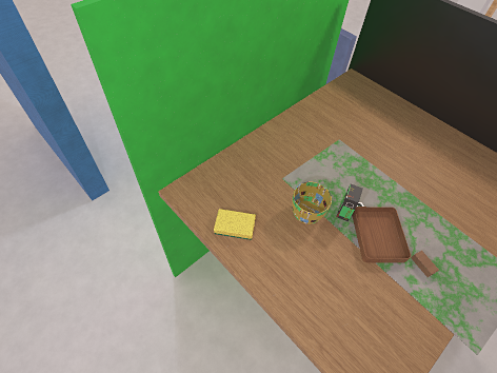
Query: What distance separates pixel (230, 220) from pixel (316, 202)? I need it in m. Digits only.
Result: 0.248
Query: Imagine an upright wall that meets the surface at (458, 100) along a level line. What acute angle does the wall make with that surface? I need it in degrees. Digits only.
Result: 0
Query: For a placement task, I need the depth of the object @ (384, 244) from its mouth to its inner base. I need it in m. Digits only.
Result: 0.024
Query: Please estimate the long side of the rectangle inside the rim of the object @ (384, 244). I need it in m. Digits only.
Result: 0.147
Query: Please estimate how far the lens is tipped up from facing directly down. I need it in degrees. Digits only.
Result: 36
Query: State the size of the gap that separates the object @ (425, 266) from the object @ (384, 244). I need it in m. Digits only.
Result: 0.011
